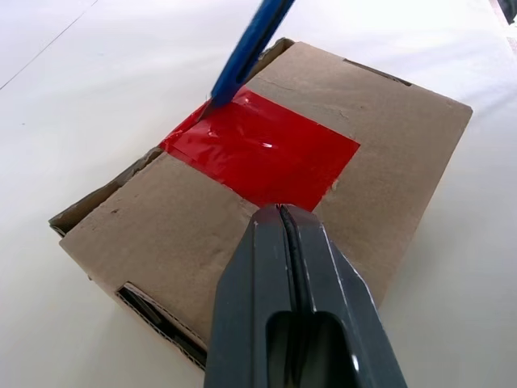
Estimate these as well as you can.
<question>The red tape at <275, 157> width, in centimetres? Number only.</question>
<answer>6.2</answer>
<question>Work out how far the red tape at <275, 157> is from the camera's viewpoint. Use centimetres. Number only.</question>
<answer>11.7</answer>
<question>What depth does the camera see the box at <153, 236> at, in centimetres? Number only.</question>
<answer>9.6</answer>
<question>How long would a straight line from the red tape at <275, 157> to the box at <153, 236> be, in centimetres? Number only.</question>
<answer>5.0</answer>
